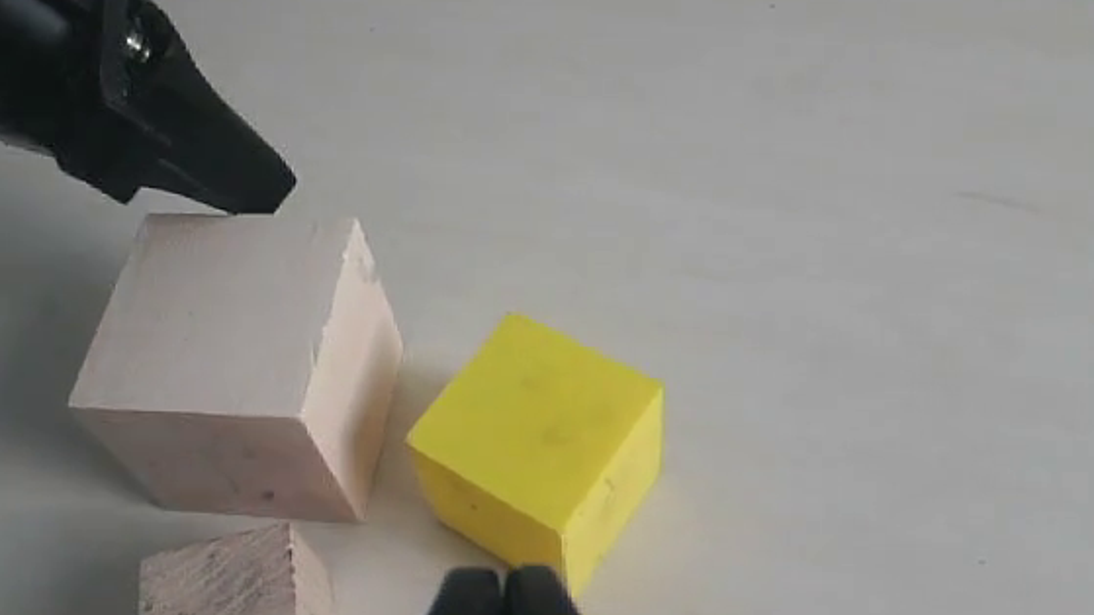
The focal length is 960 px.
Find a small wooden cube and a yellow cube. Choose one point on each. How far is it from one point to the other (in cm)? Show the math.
Small wooden cube: at (239, 375), depth ≈ 30.1 cm
Yellow cube: at (539, 447), depth ≈ 29.9 cm
Offset in the image plane ≈ 9.6 cm
Depth offset = 30.1 - 29.9 = 0.2 cm
Distance = sqrt(offset in the image plane^2 + depth offset^2) = sqrt(9.6^2 + 0.2^2) = 9.6 cm
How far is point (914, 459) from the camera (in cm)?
34.5
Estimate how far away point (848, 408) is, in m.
0.359
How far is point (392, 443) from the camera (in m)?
0.376
